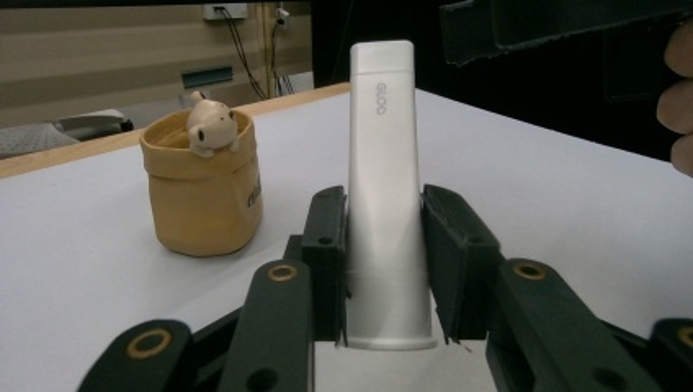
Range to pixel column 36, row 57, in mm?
Somewhere near 1063mm.
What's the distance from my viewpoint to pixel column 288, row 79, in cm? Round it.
170cm or so.
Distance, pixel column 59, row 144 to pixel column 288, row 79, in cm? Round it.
About 98cm apart.
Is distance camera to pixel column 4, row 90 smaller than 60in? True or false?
True.
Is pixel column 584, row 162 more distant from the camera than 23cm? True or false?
True.
